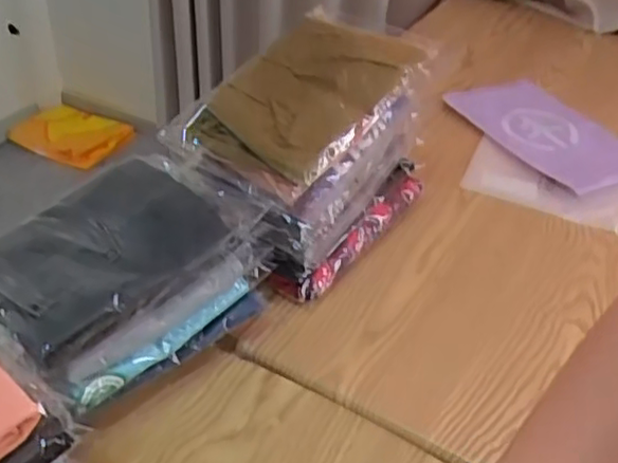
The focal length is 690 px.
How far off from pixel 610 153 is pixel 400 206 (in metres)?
0.420

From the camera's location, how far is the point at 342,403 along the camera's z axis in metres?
0.708

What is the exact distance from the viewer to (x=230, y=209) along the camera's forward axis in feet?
2.415

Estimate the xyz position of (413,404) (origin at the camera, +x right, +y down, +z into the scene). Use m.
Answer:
(0.107, 0.177, 0.707)

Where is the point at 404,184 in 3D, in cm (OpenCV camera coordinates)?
(12.6, -6.2, 91.1)

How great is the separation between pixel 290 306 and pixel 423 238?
0.732 ft

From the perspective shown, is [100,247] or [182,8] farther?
[182,8]

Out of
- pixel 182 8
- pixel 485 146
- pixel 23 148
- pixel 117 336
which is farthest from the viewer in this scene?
pixel 23 148

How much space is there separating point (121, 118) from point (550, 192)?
1.859 m

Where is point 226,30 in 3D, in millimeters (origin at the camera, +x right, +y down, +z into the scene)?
(-233, -572, 1955)

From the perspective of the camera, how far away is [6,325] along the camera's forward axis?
1.931 feet

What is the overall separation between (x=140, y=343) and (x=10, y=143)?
207.3 centimetres

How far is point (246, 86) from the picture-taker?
75.5cm

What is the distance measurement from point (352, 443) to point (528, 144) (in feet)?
2.146

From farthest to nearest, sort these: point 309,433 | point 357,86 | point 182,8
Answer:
point 182,8
point 357,86
point 309,433

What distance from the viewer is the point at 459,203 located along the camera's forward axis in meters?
0.976

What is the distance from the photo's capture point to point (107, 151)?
244.0cm

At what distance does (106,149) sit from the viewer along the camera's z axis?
7.973 ft

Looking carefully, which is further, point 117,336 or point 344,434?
point 344,434

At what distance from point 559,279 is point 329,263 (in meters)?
0.306

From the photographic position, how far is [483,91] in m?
1.208

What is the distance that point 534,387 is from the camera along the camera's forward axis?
73.6 cm

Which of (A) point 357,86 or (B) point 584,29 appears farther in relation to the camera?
(B) point 584,29
